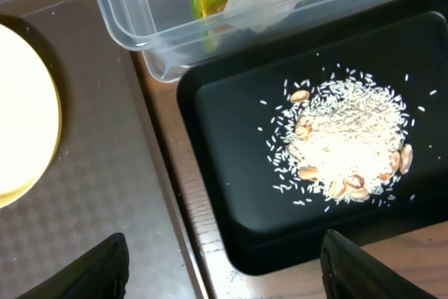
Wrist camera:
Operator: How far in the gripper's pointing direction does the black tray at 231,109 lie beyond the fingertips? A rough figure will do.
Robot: around 0.20 metres
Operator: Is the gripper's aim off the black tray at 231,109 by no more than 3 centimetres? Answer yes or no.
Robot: yes
